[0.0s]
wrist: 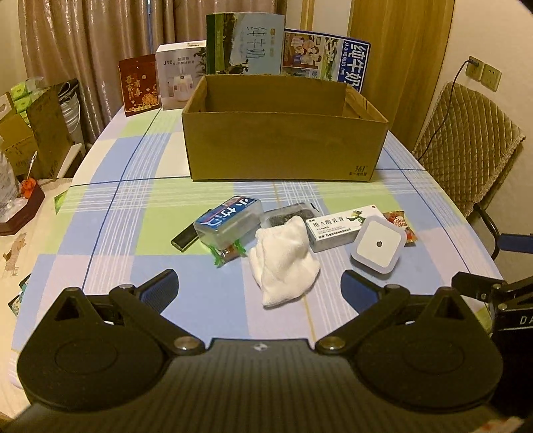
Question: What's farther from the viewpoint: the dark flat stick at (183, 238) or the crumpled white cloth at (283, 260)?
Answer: The dark flat stick.

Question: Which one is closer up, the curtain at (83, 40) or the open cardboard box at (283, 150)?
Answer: The open cardboard box.

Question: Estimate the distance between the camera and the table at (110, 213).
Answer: Around 35.6 cm.

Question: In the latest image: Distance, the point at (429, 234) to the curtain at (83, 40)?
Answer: Around 181.8 cm.

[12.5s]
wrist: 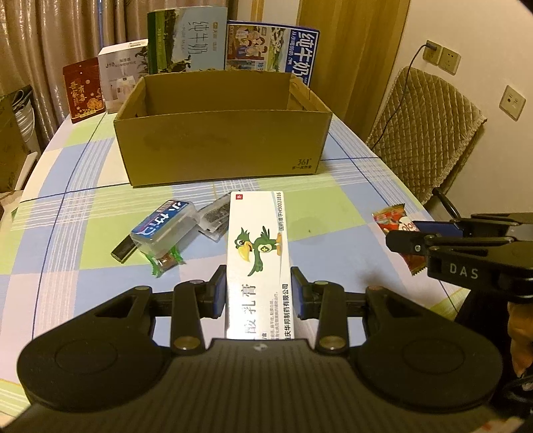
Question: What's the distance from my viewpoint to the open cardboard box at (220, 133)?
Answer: Around 34.3 cm.

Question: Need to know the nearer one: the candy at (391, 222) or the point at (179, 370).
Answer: The point at (179, 370).

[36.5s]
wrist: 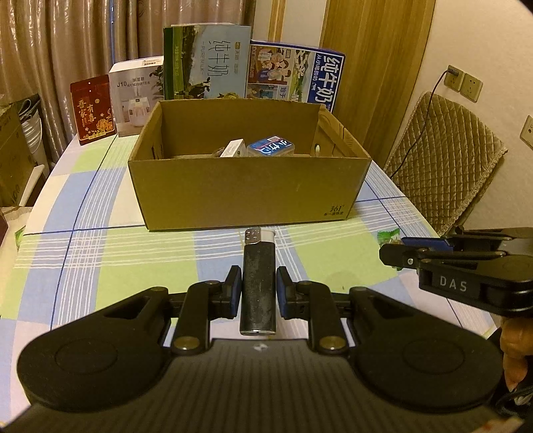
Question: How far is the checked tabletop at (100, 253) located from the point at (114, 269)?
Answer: Around 4.1 cm.

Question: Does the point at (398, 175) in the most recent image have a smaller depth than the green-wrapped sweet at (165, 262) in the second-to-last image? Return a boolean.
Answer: False

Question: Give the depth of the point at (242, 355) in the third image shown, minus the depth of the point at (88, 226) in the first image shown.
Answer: -27.5 cm.

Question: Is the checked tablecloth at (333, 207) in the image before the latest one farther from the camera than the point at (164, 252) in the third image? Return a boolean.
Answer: True

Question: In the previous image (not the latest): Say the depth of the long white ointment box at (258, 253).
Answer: Around 13.7 cm.

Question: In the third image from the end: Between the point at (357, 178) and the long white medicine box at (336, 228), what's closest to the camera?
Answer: The long white medicine box at (336, 228).

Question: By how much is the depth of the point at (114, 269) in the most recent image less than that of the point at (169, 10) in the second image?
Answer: 11.2 cm.

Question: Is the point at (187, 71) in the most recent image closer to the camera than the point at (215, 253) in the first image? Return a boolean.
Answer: False

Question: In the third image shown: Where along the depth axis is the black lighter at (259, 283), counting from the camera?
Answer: Around 14.1 cm.

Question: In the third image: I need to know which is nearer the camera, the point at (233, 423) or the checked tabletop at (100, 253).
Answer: The point at (233, 423).

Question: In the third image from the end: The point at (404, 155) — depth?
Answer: Around 52.6 cm.

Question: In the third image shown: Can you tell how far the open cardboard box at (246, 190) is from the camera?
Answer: Around 32.8 cm.

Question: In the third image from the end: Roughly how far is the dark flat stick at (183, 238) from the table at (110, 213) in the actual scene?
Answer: Around 15.2 cm.

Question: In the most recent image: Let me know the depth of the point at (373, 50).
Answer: Around 66.5 cm.

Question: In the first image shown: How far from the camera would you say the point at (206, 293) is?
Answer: Around 27.5 cm.

